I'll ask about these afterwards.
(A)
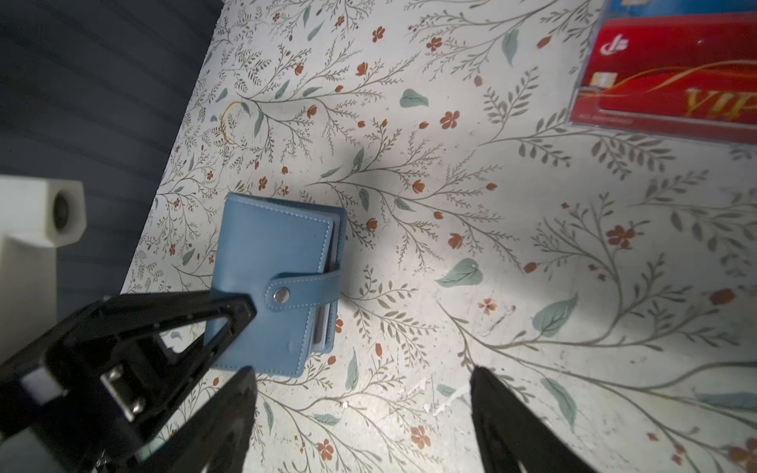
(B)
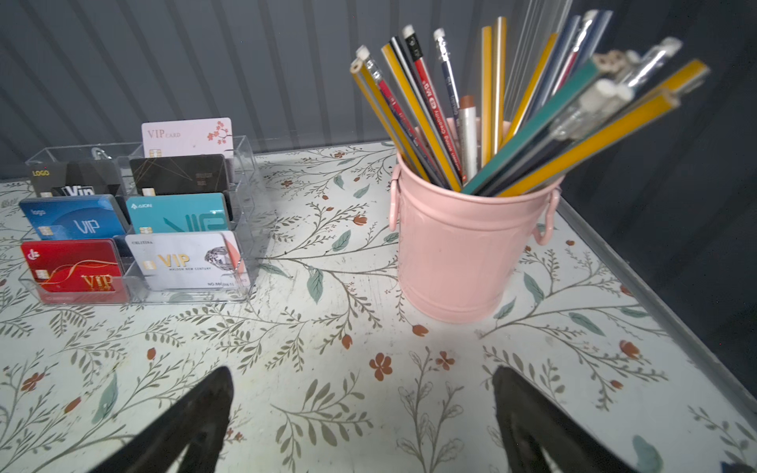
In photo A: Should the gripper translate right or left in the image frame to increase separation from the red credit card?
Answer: Left
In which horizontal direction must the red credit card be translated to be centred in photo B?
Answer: Right
